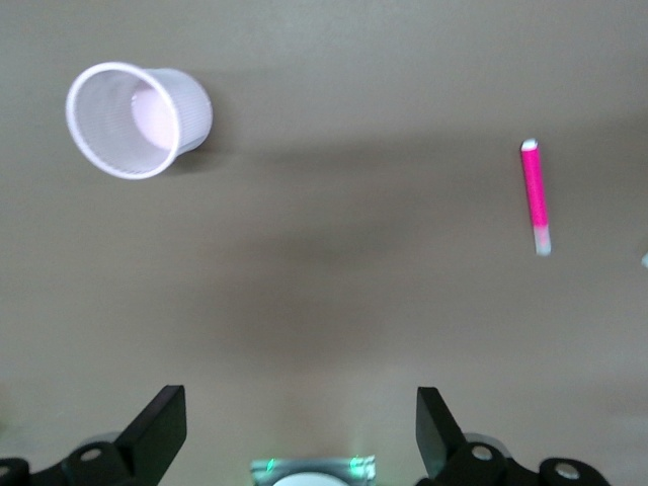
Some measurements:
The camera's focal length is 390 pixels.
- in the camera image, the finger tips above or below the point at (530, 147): below
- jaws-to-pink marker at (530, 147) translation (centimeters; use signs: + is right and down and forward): [21.6, -14.3, 24.6]
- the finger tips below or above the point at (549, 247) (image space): below
